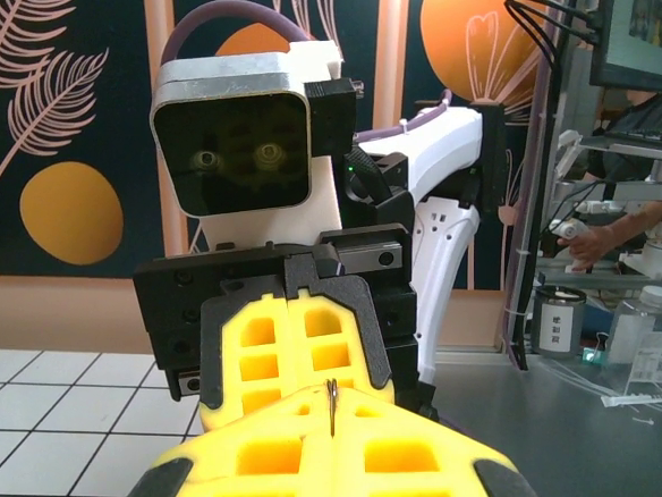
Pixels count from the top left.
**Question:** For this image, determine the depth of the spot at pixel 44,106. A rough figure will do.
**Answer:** 70 cm

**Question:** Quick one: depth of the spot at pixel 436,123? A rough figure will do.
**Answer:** 42 cm

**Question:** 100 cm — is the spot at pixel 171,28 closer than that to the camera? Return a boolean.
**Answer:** True

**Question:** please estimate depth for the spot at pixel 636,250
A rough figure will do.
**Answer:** 122 cm

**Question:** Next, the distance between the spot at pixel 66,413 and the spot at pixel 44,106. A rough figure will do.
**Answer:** 47 cm

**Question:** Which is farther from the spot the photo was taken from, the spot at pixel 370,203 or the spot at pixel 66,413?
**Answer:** The spot at pixel 66,413

